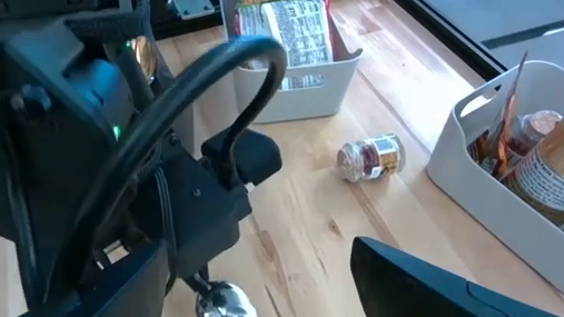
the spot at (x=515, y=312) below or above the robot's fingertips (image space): Below.
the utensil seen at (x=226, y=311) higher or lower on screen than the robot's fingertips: Lower.
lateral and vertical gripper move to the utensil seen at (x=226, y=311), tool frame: Left: 0.016 m, down: 0.120 m.
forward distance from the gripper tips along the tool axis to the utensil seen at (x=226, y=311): 0.128 m.
